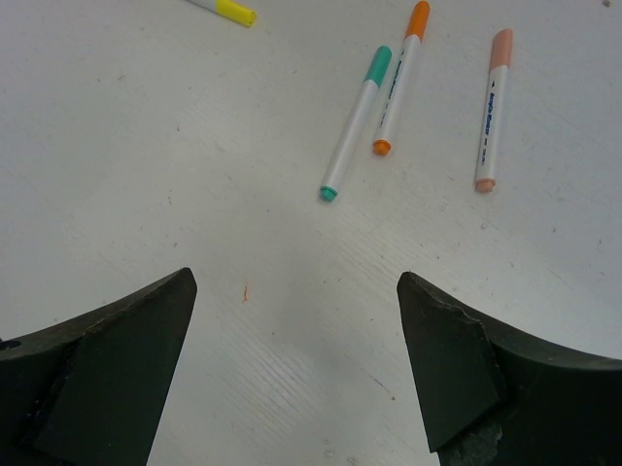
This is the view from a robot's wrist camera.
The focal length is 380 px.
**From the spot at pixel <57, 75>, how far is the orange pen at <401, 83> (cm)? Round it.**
27 cm

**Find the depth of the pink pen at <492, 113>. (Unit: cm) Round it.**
27 cm

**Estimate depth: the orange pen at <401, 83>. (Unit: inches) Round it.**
11 in

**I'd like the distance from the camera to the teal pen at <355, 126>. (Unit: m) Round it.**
0.27 m

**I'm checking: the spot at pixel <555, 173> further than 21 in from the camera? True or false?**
false

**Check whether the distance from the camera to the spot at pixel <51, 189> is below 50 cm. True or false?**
true

